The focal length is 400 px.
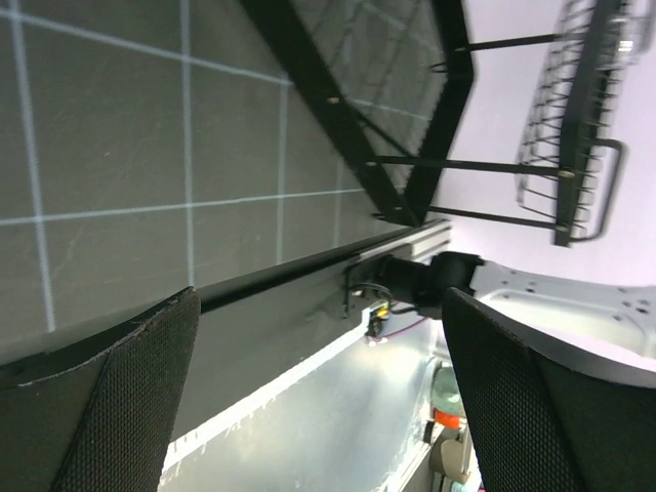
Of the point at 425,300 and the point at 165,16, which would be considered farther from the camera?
the point at 425,300

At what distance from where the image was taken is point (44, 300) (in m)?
0.244

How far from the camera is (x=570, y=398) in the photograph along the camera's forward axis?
73mm

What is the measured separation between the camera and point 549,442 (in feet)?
0.261

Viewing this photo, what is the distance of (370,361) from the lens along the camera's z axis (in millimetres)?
639

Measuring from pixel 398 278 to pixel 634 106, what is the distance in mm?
468

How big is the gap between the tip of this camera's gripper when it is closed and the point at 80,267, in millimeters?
191

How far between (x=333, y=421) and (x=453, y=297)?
493 mm

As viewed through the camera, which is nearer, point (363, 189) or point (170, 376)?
point (170, 376)

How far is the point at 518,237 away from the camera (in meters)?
0.781

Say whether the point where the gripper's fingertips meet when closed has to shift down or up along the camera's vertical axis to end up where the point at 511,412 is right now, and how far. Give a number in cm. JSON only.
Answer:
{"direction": "down", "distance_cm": 2.1}

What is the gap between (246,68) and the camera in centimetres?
34.0

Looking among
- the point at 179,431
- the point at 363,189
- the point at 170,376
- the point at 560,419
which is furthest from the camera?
the point at 363,189

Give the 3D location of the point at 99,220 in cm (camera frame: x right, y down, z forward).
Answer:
(-15.1, -1.8, 26.3)

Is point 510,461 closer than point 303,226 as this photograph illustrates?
Yes

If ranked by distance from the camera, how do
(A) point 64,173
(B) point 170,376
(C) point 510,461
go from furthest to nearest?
(A) point 64,173 > (B) point 170,376 > (C) point 510,461

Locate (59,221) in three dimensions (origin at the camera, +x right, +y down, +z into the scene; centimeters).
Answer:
(-16.4, -1.6, 24.3)

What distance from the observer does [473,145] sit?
77.6cm

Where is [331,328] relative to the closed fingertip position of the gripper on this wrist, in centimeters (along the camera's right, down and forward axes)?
(0.7, 8.6, 37.2)

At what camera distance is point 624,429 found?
0.060 metres

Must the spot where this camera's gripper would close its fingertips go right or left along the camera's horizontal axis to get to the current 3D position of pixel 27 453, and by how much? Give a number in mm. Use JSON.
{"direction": "left", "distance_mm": 45}

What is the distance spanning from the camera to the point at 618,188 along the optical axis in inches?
25.97

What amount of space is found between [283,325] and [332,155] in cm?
20.0

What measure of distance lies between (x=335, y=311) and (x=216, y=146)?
27.2 centimetres

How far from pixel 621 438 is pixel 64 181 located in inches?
11.10

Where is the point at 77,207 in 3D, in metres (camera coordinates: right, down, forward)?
(-0.158, -0.026, 0.250)

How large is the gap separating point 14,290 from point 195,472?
9.28 inches
